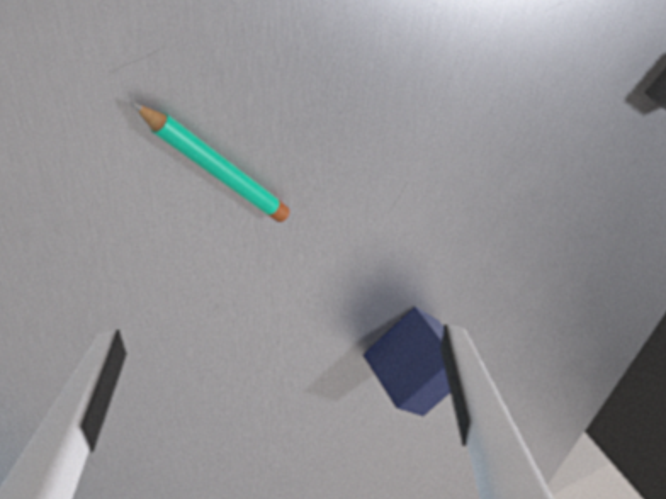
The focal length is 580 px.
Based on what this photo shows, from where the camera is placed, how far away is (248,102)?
318 mm

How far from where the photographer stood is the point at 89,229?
325 mm

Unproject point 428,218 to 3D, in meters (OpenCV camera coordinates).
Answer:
(0.076, -0.025, 0.463)

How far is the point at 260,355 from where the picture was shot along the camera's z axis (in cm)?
48.0

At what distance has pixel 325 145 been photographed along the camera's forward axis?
36.4 cm

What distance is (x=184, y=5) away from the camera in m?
0.268

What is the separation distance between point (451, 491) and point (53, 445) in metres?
0.965

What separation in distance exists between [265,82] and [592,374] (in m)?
0.790

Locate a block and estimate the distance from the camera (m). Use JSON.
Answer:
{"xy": [412, 362], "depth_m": 0.520}

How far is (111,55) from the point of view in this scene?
0.267m

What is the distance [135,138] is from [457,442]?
2.247ft

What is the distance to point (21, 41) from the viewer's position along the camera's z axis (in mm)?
246

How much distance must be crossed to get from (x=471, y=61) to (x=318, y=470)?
0.497 meters

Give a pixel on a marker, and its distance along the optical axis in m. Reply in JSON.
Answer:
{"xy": [213, 162], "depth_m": 0.319}

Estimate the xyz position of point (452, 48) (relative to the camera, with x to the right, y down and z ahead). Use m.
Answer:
(0.075, -0.126, 0.360)

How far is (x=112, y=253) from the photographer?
1.127 ft
